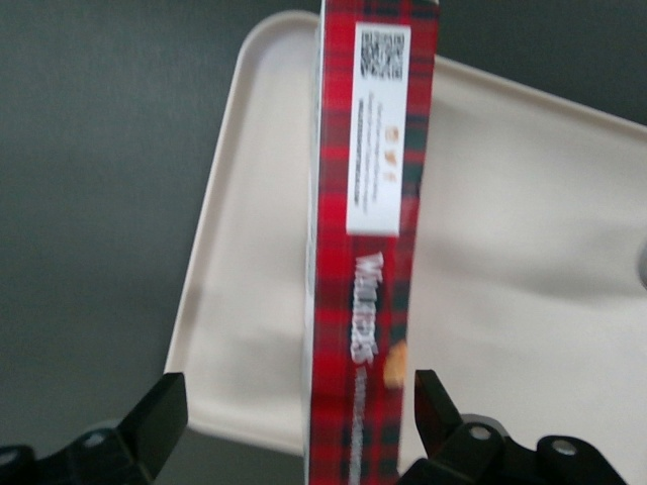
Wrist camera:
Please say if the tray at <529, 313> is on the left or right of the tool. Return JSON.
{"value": "right"}

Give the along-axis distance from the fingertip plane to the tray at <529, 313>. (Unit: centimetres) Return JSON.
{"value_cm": 10.1}

